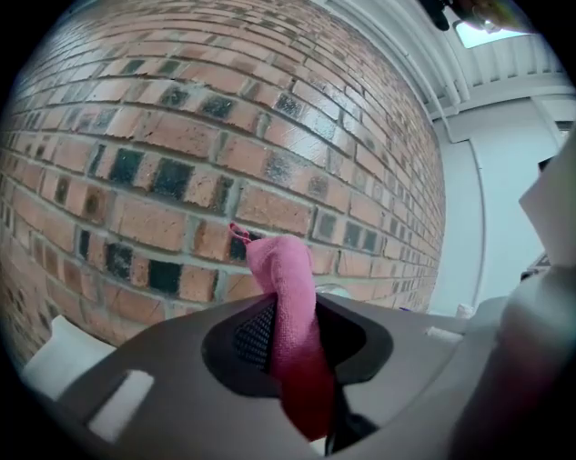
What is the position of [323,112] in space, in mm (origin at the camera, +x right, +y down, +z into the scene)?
(69, -232, 216)

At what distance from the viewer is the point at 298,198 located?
208 mm

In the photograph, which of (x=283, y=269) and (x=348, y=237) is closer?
(x=283, y=269)

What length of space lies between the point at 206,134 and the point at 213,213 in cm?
10.9

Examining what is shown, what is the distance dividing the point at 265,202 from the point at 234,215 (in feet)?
0.149

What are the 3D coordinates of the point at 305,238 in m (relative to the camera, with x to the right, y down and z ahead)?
(0.028, 0.014, 0.217)

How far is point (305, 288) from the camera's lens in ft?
0.298

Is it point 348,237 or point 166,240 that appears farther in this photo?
point 348,237

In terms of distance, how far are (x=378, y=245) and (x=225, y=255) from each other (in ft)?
1.105

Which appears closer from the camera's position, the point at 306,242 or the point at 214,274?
the point at 214,274

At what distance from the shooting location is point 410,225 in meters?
0.398

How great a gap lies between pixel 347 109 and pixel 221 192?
0.331m

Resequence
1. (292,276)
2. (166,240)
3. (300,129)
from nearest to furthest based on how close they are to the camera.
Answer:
(292,276)
(166,240)
(300,129)

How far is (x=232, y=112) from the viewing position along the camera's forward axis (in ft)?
0.507

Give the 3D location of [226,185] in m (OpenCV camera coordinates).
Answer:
(-0.080, -0.058, 0.164)

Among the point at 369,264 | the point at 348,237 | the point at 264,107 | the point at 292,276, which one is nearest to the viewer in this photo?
the point at 292,276

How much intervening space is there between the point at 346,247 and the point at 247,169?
0.732 ft

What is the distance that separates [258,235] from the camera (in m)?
0.187

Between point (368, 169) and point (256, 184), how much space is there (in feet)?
0.859

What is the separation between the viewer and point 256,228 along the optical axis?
185 mm

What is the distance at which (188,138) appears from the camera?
137 mm

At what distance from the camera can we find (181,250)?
0.483 ft

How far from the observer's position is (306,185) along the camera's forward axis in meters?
0.211
